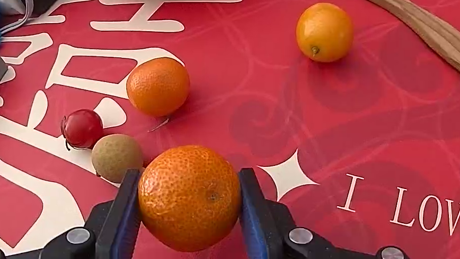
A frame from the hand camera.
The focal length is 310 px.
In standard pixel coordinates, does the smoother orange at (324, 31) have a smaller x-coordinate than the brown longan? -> no
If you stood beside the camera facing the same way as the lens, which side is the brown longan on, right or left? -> left
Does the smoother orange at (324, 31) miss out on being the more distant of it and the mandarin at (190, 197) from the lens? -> no
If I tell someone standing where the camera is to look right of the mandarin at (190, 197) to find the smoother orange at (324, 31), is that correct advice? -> yes
